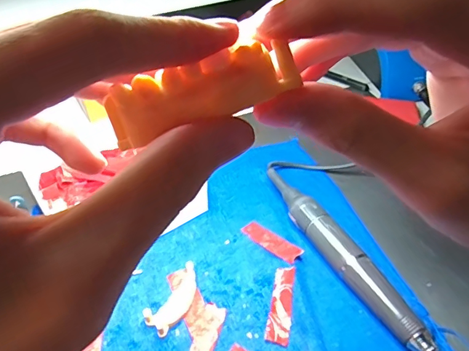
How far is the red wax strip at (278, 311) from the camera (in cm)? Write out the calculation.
Opposite edges: (291, 266), (277, 345)
Actual size ≈ 6.0 cm
Size in the image = √((291 − 277)² + (345 − 266)²) = 80 px
Focal length ≈ 450 px
Depth = focal length × actual size ÷ size in the image = 450 × 6.0 ÷ 80 = 33.8 cm
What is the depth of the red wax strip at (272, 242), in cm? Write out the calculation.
Opposite edges: (243, 226), (297, 258)
Actual size ≈ 5.4 cm
Size in the image = √((297 − 243)² + (258 − 226)²) = 63 px
Depth = focal length × actual size ÷ size in the image = 450 × 5.4 ÷ 63 = 38.6 cm
